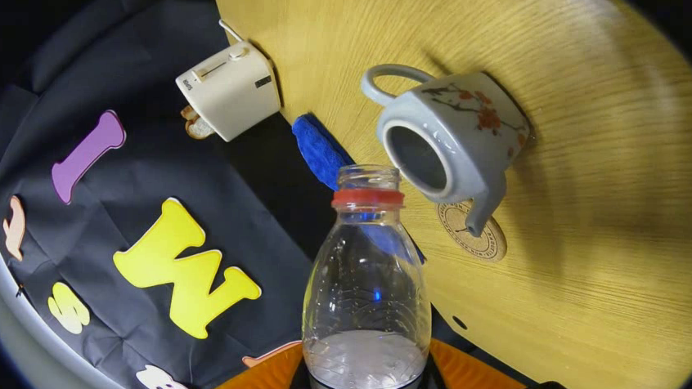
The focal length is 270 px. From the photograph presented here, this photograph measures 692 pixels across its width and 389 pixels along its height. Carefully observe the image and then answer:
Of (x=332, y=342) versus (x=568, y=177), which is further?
(x=568, y=177)

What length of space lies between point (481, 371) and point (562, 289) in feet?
0.520

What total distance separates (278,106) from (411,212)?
0.349 meters

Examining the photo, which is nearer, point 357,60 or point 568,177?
point 568,177

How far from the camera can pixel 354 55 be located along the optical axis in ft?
0.687

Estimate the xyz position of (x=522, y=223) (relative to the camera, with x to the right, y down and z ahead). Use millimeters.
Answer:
(137, 21, 170)

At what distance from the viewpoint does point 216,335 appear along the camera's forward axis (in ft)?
1.707

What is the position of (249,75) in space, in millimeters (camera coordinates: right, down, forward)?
(-149, -212, 345)

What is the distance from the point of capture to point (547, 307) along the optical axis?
185mm

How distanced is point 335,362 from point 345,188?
0.244ft

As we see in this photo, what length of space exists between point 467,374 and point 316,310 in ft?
0.227

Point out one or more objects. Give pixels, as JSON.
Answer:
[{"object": "small white ceramic teapot", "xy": [451, 138]}, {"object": "clear plastic water bottle", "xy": [366, 327]}, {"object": "round pale coaster", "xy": [474, 232]}]

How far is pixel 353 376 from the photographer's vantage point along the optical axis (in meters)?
0.070

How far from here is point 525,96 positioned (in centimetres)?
10.5

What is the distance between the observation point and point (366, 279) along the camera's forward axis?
8.5 centimetres

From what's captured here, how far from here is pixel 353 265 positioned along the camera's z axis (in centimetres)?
8.8

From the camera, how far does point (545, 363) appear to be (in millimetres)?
238

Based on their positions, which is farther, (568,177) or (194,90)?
(194,90)
